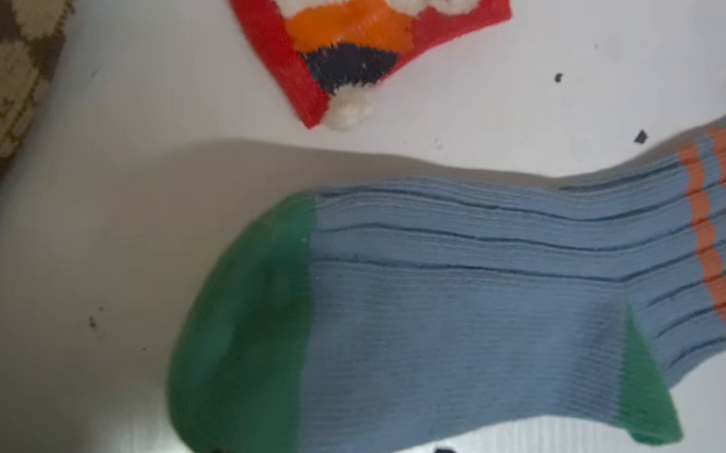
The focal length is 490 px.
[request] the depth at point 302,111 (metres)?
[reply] 0.130 metres
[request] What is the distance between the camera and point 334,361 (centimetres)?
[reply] 14.0 centimetres
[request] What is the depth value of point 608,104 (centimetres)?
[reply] 17.6 centimetres
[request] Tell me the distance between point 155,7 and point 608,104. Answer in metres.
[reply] 0.150 metres
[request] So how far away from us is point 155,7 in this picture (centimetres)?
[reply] 11.7 centimetres
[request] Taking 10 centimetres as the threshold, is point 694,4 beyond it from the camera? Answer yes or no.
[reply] yes
